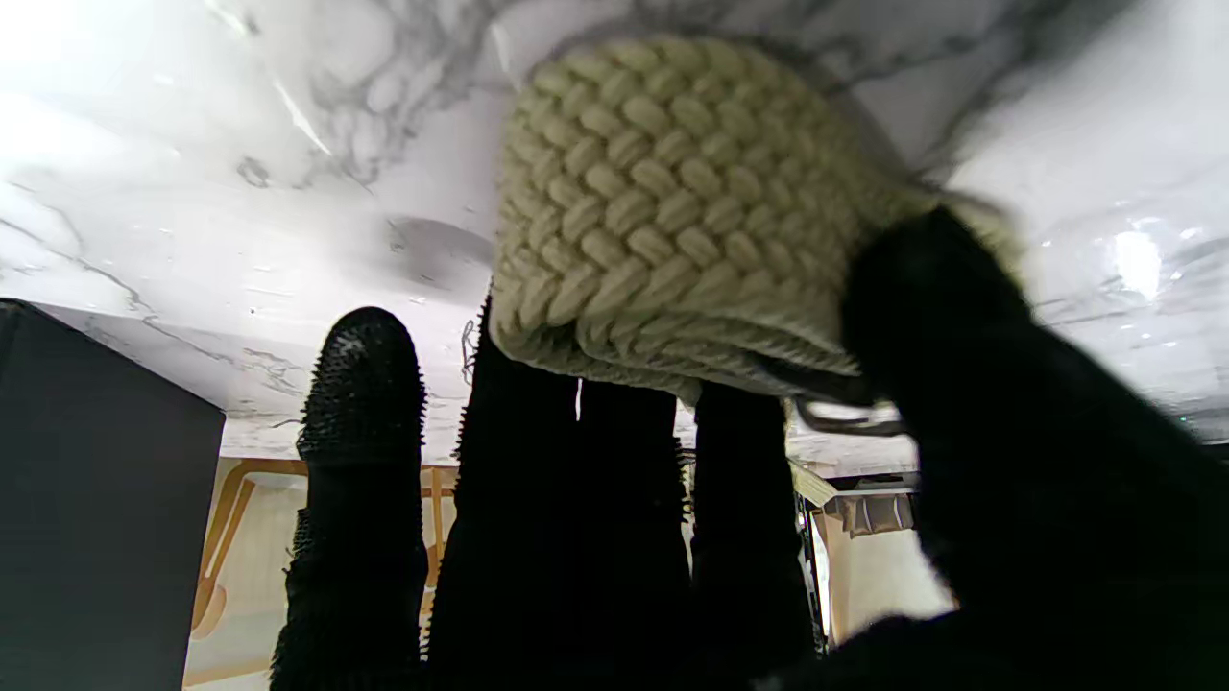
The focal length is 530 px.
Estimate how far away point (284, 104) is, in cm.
7.3
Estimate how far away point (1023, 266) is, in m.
0.13
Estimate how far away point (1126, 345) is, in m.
0.21
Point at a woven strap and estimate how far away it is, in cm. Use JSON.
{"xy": [697, 193], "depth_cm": 6.4}
